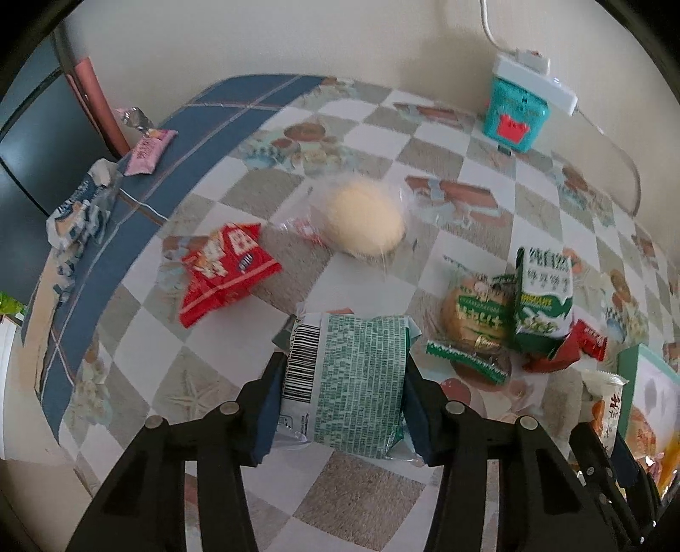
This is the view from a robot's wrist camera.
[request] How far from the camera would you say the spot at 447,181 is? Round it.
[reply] 23 cm
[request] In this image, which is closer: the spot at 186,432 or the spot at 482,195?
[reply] the spot at 186,432
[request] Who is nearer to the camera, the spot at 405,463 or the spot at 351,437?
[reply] the spot at 351,437
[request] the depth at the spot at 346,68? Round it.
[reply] 33 cm
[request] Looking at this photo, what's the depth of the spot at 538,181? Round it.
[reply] 23 cm
